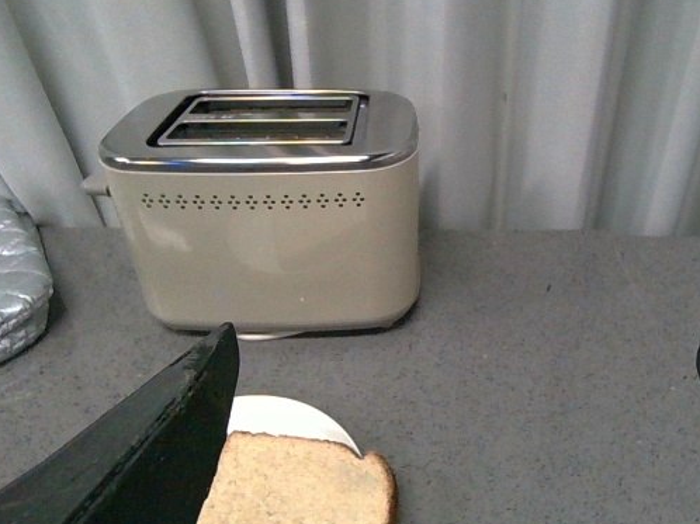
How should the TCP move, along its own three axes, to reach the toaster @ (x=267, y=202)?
left 11.6 cm, down 13.4 cm, forward 29.1 cm
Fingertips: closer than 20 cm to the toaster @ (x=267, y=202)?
no
